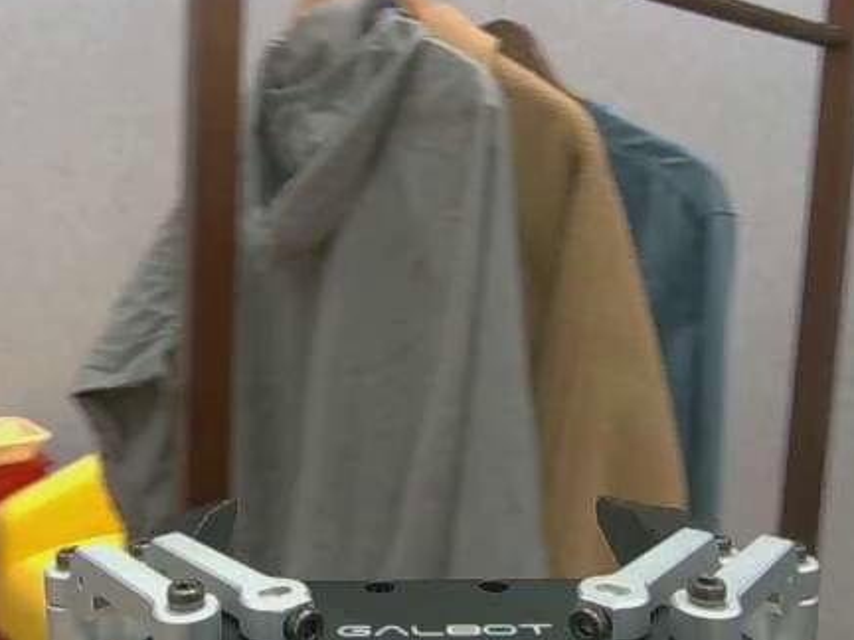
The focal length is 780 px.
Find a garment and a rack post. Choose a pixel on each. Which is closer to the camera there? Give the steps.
Garment: pixel (386, 437), depth ≈ 51.4 cm
Rack post: pixel (214, 230), depth ≈ 57.8 cm
Compare the depths: 51.4 < 57.8
Closer: garment
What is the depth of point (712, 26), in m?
1.782
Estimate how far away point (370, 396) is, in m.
0.519
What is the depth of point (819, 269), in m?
0.938
